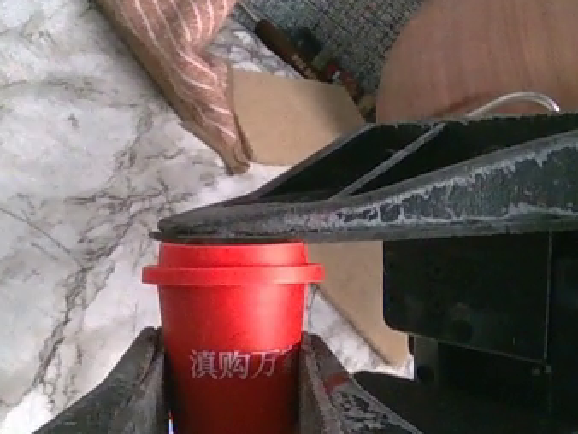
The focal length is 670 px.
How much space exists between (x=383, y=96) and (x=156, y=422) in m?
0.495

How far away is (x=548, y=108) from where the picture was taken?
53.8 centimetres

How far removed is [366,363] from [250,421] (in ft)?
1.178

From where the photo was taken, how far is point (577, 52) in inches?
21.21

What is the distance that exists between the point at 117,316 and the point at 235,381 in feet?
0.916

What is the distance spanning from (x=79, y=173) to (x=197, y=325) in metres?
0.338

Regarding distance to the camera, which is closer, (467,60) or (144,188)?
(144,188)

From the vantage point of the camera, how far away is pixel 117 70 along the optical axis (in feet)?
1.696

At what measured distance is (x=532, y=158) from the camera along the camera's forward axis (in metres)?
0.135

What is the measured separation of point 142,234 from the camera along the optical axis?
1.433 feet

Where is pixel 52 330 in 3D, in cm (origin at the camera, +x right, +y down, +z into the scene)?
(-13.3, 6.4, 36.3)

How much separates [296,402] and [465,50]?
1.542ft

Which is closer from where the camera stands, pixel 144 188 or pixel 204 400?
pixel 204 400

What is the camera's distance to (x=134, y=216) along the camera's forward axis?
0.443 meters

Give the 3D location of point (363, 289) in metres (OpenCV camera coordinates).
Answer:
(0.056, 0.056, 0.510)

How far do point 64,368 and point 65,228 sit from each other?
0.095 metres

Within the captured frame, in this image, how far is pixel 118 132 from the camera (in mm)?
480

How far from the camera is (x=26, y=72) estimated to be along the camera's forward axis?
1.533ft

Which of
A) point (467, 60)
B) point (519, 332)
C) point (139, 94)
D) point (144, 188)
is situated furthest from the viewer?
point (467, 60)

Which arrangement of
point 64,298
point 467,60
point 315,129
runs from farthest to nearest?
point 315,129, point 467,60, point 64,298

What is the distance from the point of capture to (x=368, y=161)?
0.184 meters

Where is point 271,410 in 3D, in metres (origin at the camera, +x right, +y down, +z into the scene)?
(-0.004, 0.039, 0.132)

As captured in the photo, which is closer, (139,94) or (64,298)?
(64,298)
